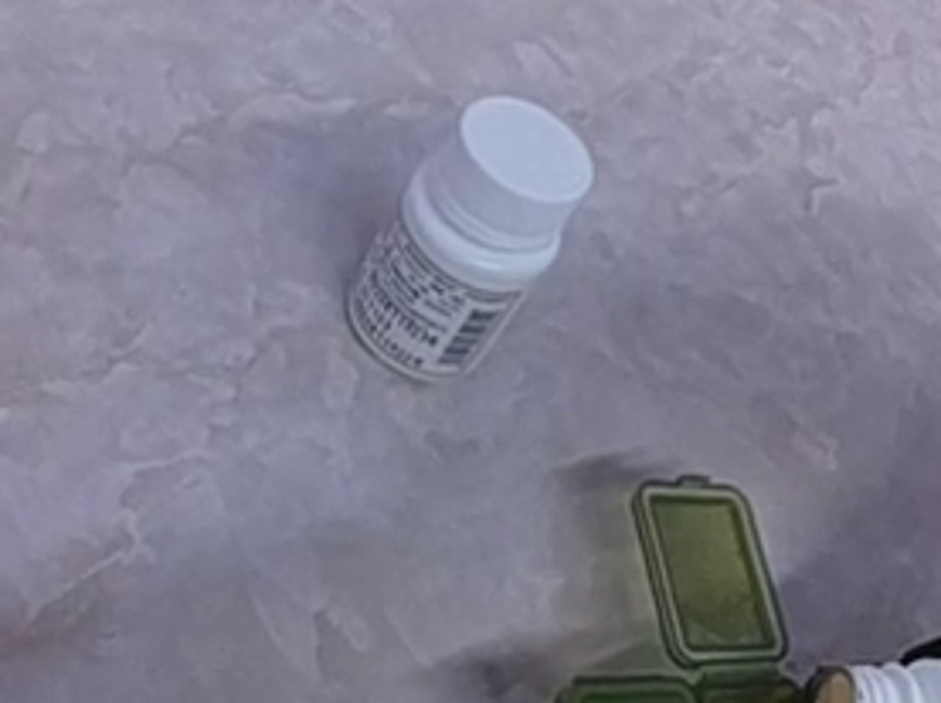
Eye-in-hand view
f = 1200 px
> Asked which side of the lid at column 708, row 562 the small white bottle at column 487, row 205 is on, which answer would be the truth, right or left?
left
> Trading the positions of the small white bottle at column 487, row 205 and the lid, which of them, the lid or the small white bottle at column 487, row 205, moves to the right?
the small white bottle
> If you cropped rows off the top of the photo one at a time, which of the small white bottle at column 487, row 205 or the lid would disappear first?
the small white bottle
